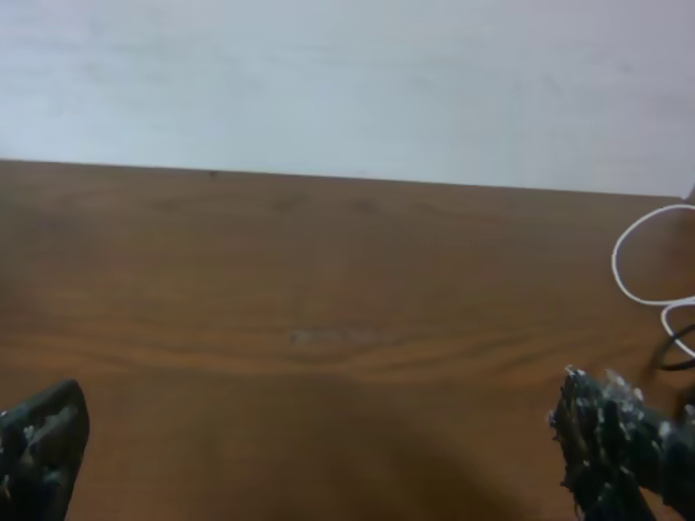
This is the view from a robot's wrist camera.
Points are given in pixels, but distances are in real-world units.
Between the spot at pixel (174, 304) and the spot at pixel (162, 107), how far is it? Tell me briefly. That's roughly 29.4cm.
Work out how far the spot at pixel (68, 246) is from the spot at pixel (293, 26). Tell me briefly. Roughly 33.0cm in a straight line.
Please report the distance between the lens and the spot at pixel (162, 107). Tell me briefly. 54.4cm from the camera.
